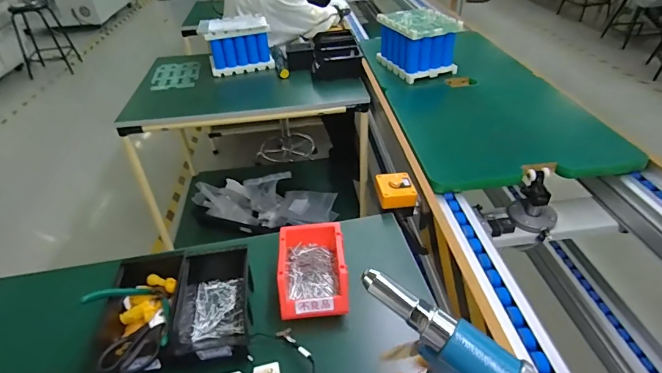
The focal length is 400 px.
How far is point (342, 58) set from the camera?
150.0 centimetres

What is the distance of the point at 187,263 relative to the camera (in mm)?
680

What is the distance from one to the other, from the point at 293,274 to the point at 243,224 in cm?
122.0

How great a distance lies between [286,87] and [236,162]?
55.36 inches

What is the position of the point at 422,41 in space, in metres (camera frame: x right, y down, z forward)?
(0.293, -0.465, 1.280)

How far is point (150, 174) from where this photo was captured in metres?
2.525

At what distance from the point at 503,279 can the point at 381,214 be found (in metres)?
0.271

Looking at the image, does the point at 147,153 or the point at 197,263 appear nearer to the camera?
the point at 197,263

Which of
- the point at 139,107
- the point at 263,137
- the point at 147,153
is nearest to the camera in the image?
the point at 139,107

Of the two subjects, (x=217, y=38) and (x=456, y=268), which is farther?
(x=217, y=38)

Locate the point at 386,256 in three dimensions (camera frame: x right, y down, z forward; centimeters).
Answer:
(11.0, 14.0, 80.0)

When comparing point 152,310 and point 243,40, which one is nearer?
point 152,310

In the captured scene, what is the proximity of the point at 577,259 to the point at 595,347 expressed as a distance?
274mm

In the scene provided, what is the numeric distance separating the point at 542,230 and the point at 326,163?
141.9cm

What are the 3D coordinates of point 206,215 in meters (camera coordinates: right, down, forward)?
(-0.578, 0.135, 1.871)

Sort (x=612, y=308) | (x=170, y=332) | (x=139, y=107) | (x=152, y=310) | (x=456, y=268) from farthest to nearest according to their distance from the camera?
(x=139, y=107)
(x=612, y=308)
(x=456, y=268)
(x=152, y=310)
(x=170, y=332)

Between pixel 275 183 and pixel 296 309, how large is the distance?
1.207 m

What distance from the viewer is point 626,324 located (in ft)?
3.628

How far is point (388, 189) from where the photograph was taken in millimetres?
869

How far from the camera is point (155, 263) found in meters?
0.704

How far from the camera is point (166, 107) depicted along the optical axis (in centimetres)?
152.0

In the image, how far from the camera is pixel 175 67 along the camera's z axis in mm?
1692

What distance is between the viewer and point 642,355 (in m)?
1.025
